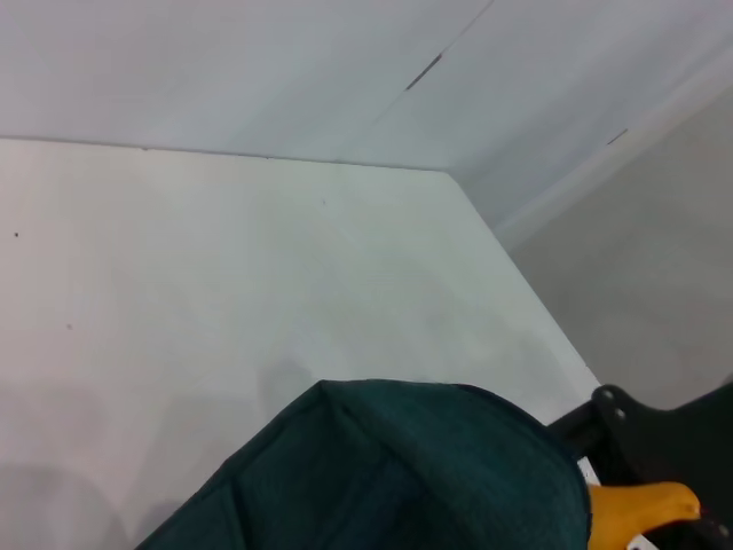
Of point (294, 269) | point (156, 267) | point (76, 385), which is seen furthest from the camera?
point (294, 269)

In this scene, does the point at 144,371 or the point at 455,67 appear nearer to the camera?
the point at 144,371

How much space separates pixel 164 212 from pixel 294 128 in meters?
0.155

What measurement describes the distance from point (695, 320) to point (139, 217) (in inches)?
51.99

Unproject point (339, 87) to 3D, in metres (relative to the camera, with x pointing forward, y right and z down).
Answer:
(0.555, -0.016, -0.151)

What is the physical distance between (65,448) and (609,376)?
1.437m

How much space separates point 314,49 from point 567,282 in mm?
1182

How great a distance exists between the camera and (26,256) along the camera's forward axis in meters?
0.376

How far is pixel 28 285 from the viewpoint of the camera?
0.366 m

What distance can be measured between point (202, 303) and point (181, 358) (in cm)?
5.0

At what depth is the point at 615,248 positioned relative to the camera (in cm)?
149.0

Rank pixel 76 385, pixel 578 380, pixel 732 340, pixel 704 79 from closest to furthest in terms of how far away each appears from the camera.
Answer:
pixel 76 385, pixel 578 380, pixel 704 79, pixel 732 340

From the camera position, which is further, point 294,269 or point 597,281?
point 597,281

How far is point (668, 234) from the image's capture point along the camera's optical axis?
1.442 metres

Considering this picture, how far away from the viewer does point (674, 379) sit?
1524 millimetres

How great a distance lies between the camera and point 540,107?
0.844 metres

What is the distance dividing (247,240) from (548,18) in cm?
34.9

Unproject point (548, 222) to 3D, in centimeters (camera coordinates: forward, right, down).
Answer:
(153.4, 41.3, -12.1)

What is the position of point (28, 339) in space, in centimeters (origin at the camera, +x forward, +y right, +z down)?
(34.8, -16.3, 3.0)

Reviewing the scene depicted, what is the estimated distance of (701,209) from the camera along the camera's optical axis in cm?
140.7

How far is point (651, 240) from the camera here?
1.457 meters

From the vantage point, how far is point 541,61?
2.356 feet

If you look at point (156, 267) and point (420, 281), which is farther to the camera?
point (420, 281)
